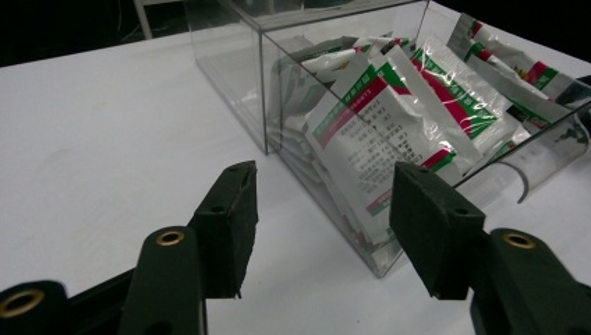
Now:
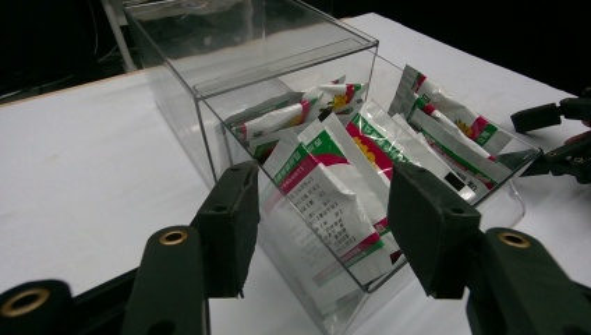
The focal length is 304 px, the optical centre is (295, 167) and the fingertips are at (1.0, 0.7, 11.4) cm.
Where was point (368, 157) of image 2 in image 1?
[431, 89]
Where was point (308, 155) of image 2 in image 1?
[377, 77]
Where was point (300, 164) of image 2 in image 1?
[368, 86]
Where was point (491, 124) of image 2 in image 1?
[551, 68]
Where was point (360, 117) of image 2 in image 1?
[422, 53]
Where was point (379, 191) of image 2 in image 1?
[441, 120]
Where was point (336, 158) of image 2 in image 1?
[399, 88]
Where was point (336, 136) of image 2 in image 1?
[399, 68]
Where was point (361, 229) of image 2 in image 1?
[429, 147]
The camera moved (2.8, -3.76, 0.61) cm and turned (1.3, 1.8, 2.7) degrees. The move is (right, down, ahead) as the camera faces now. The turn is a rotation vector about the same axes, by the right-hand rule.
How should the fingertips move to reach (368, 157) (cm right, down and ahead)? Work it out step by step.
Same point in image 1: (431, 89)
Lens distortion: small
Without the rotation = (431, 89) rotated by (-1.3, -1.8, -2.7) degrees = (415, 91)
Shift in y = 91 - 157 = -66 px
Pixels from centre = 91 - 167 = -76 px
Depth = (focal length * move down - pixels from centre * move ahead) / shift = (304 * (-3.76) - (-76) * 0.61) / (-66) = (-1143.04 - (-46.36)) / (-66) = -1096.68 / (-66) = 16.6 cm
Right of the camera = (x - centre x) * depth / focal length = (368 - 295) * 16.6 / 304 = 4.0 cm
Down from the camera = (y - centre y) * depth / focal length = (157 - 167) * 16.6 / 304 = -0.5 cm
From the fingertips = (right, down, depth) - fingertips = (4.0, -0.5, 16.6) - (1.0, 0.7, 11.4) = (3.0, -1.2, 5.2) cm
Between the fingers? no
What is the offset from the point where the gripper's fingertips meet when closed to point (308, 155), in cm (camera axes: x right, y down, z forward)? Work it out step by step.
Same point in image 1: (377, 77)
Lens distortion: small
Without the rotation = (377, 77) rotated by (-1.3, -1.8, -2.7) degrees = (362, 82)
Shift in y = 82 - 155 = -73 px
Pixels from centre = 82 - 167 = -85 px
Depth = (focal length * move down - pixels from centre * move ahead) / shift = (304 * (-3.76) - (-85) * 0.61) / (-73) = (-1143.04 - (-51.85)) / (-73) = -1091.19 / (-73) = 14.9 cm
Right of the camera = (x - centre x) * depth / focal length = (308 - 295) * 14.9 / 304 = 0.6 cm
Down from the camera = (y - centre y) * depth / focal length = (155 - 167) * 14.9 / 304 = -0.6 cm
From the fingertips = (right, down, depth) - fingertips = (0.6, -0.6, 14.9) - (1.0, 0.7, 11.4) = (-0.4, -1.3, 3.5) cm
Between the fingers? no
